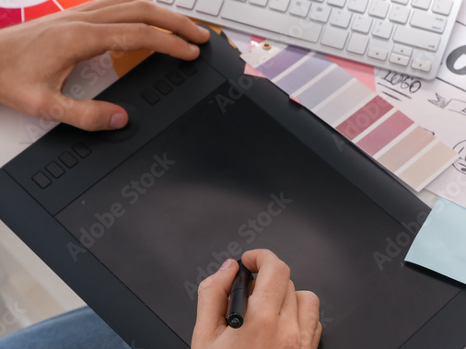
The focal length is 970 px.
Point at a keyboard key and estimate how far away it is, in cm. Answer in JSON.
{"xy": [271, 20], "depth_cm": 84.2}
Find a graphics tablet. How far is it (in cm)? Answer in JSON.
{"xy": [234, 203], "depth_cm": 76.9}
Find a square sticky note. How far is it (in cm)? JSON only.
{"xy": [464, 247], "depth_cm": 74.7}
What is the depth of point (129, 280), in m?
0.744
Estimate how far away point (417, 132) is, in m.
0.800
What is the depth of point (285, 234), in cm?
75.6
